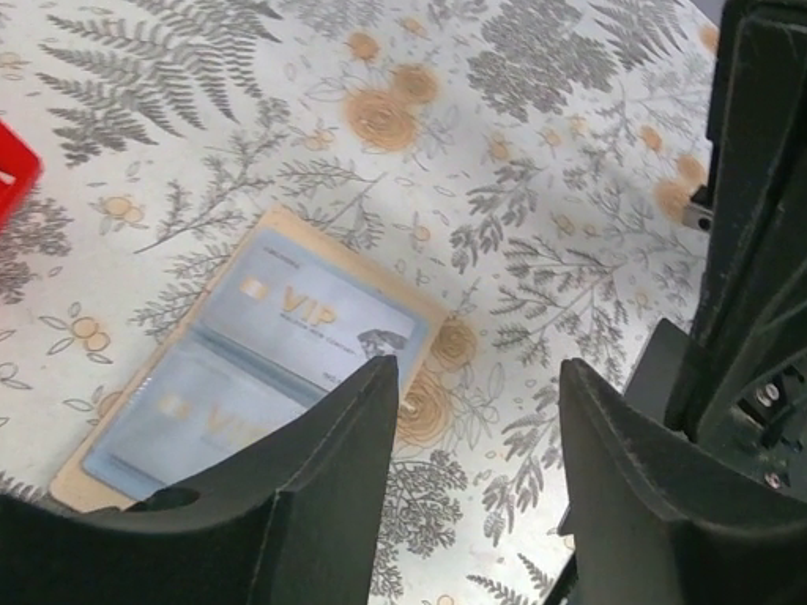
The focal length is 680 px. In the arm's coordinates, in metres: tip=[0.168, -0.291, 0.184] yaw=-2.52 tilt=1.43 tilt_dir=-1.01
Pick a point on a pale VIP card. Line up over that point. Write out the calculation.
Pale VIP card: at (292, 309)
Where the gripper would land: (305, 519)
Gap right in the image ≈ -0.021 m
Gap up in the image ≈ 0.090 m
Image right, in the arm's axes = (cos(yaw), sin(yaw)) = (cos(-2.52), sin(-2.52)) = (-0.813, -0.582)
Image up, in the arm's axes = (-sin(yaw), cos(yaw)) = (0.582, -0.813)
Move = gap right × image right + gap up × image up = -0.021 × (-0.813, -0.582) + 0.090 × (0.582, -0.813) = (0.069, -0.061) m
New position = tip + move = (0.168, -0.291) + (0.069, -0.061) = (0.237, -0.352) m
Distance to move = √(0.069² + (-0.061)²) = 0.092 m
Lined up before the move (within 0.02 m)? 0.092 ≥ 0.02, so no
